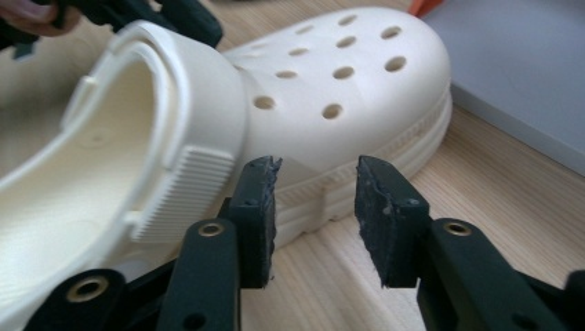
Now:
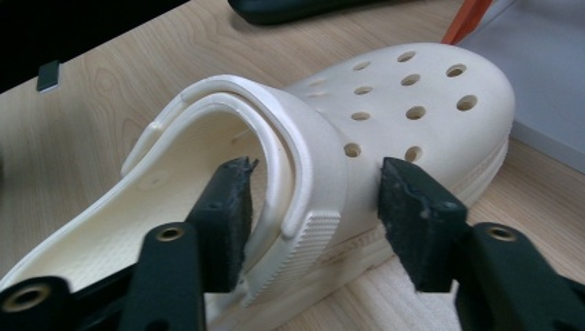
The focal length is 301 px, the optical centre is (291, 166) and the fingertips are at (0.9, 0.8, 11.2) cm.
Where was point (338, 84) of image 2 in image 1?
[277, 46]
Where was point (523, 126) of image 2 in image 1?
[471, 95]
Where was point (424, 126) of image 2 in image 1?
[348, 85]
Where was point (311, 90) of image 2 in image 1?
[248, 51]
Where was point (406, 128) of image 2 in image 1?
[329, 87]
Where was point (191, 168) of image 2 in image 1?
[134, 128]
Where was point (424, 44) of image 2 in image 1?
[368, 8]
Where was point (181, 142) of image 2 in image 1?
[115, 98]
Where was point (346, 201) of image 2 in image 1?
[244, 145]
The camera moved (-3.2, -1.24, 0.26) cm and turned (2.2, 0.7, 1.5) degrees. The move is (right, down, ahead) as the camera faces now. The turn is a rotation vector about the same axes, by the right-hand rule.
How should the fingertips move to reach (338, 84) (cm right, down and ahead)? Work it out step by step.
Match in image 1: (277, 46)
Lens distortion: small
Corrected for the turn = (277, 46) rotated by (-2.2, -0.7, -1.5) degrees = (271, 60)
Shift in x = 271 - 338 = -67 px
Pixels from centre = 271 - 291 = -20 px
Depth = (focal length * move right - pixels from centre * move ahead) / shift = (301 * (-3.2) - (-20) * 0.26) / (-67) = (-963.2 - (-5.2)) / (-67) = -958 / (-67) = 14.3 cm
Right of the camera = (x - centre x) * depth / focal length = (338 - 291) * 14.3 / 301 = 2.2 cm
Down from the camera = (y - centre y) * depth / focal length = (84 - 166) * 14.3 / 301 = -3.9 cm
From the fingertips = (right, down, depth) - fingertips = (2.2, -3.9, 14.3) - (0.9, 0.8, 11.2) = (1.3, -4.7, 3.1) cm
Would closing now pinch that exact spot? no
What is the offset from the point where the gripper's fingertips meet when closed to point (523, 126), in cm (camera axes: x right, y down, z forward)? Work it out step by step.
Match in image 1: (471, 95)
Lens distortion: small
Corrected for the turn = (471, 95) rotated by (-2.2, -0.7, -1.5) degrees = (463, 103)
Shift in x = 463 - 523 = -60 px
Pixels from centre = 463 - 291 = 172 px
Depth = (focal length * move right - pixels from centre * move ahead) / shift = (301 * (-3.2) - 172 * 0.26) / (-60) = (-963.2 - 44.72) / (-60) = -1007.92 / (-60) = 16.8 cm
Right of the camera ≈ 13.2 cm
Down from the camera ≈ -2.3 cm
From the fingertips = (right, down, depth) - fingertips = (13.2, -2.3, 16.8) - (0.9, 0.8, 11.2) = (12.3, -3.1, 5.6) cm
Would closing now pinch that exact spot? no
